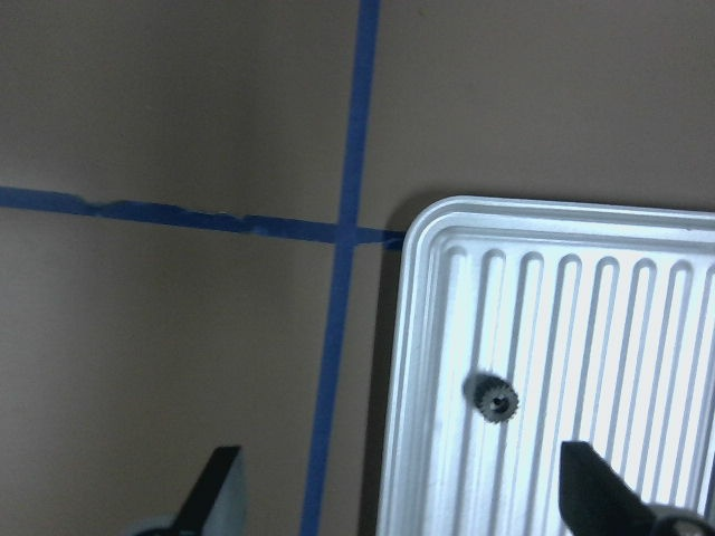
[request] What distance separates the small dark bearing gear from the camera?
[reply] about 26.2 cm
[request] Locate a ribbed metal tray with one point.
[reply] (626,334)
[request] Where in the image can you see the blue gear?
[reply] not in frame
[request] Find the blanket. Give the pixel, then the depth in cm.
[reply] not in this picture
